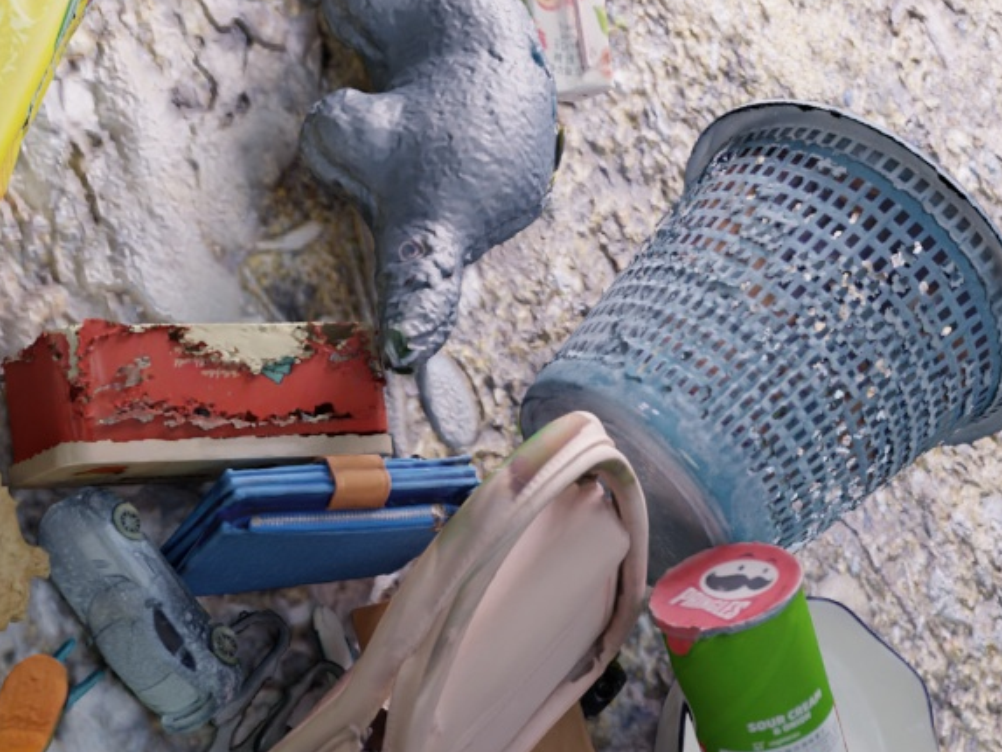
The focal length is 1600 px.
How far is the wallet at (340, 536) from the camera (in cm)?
75.2
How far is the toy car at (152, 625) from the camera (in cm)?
72.5
